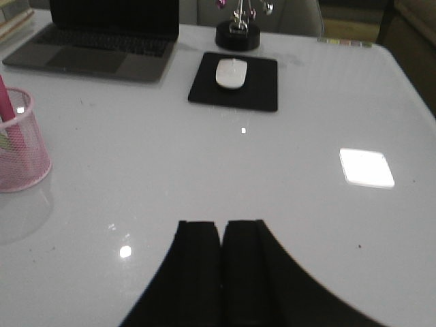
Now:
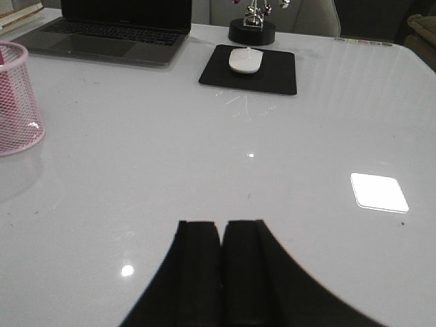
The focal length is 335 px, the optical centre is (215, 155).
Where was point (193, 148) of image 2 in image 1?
[184, 174]
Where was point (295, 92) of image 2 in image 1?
[276, 109]
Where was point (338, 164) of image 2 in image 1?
[310, 186]
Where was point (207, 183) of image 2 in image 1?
[197, 210]
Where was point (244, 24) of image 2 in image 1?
[230, 30]
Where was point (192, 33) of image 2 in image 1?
[180, 39]
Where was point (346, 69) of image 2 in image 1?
[325, 77]
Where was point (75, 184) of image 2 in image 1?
[83, 217]
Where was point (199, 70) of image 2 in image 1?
[188, 85]
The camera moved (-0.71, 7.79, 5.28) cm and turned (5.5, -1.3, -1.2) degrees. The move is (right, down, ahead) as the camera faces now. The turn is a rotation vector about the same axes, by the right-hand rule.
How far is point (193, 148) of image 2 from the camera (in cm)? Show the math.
Match in image 1: (184, 174)
Lens distortion: small
Without the rotation = (184, 174) rotated by (-5.5, 1.3, 1.2) degrees = (191, 206)
Disparity in y = 206 − 148 = 58 px
Pixels from centre = 206 − 155 = 51 px
Depth = (focal length × move down − pixels from centre × move ahead) ÷ disparity = (335 × 7.79 − 51 × 5.28) ÷ 58 = (2609.65 − 269.28) ÷ 58 = 2340.37 ÷ 58 = 40.4 cm
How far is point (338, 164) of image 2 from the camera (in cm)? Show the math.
Match in image 1: (310, 186)
Lens distortion: small
Without the rotation = (310, 186) rotated by (-5.5, 1.3, 1.2) degrees = (319, 221)
Disparity in y = 221 − 164 = 57 px
Pixels from centre = 221 − 155 = 66 px
Depth = (focal length × move down − pixels from centre × move ahead) ÷ disparity = (335 × 7.79 − 66 × 5.28) ÷ 57 = (2609.65 − 348.48) ÷ 57 = 2261.17 ÷ 57 = 39.7 cm
